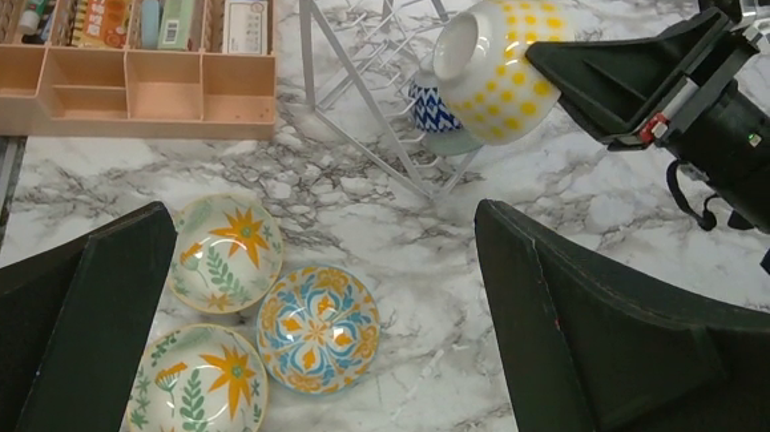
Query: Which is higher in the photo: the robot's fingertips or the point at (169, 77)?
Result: the point at (169, 77)
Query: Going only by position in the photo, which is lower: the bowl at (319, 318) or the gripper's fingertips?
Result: the bowl at (319, 318)
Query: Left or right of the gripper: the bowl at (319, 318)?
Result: left
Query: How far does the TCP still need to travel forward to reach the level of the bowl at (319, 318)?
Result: 0.132 meters
